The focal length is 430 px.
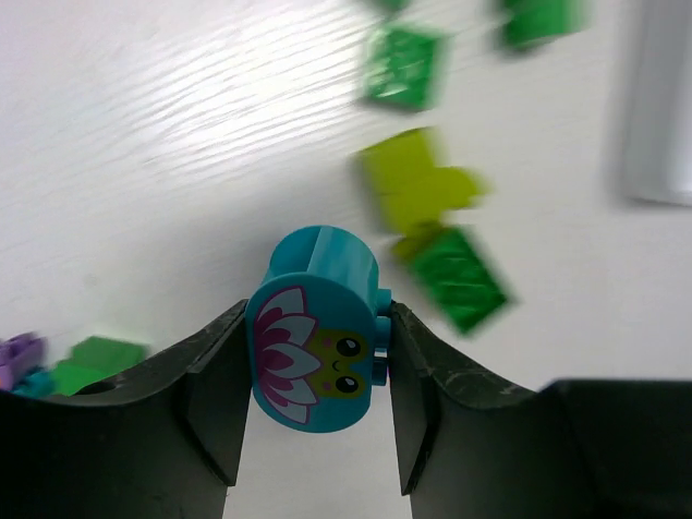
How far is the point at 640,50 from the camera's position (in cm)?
21.5

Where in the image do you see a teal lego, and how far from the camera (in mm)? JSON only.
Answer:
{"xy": [318, 347], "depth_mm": 125}

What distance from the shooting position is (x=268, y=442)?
24.2 cm

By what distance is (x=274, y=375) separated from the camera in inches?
5.17

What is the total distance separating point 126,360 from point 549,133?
23.5 centimetres

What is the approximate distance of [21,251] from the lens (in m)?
0.195

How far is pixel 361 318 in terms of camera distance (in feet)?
0.395

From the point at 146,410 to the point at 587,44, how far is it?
0.804ft

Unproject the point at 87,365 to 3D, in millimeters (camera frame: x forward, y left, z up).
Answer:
(184, 114, -47)

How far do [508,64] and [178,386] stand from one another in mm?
206

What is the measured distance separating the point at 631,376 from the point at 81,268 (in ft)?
1.055

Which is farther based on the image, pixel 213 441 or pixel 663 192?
pixel 663 192

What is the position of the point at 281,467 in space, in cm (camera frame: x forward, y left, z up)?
(24.8, 3.8, -12.2)

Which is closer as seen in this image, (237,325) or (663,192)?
(237,325)

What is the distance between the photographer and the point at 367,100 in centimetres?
20.1

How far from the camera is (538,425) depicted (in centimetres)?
4.1

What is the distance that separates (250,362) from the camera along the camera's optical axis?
0.129 meters

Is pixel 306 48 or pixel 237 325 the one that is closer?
pixel 237 325
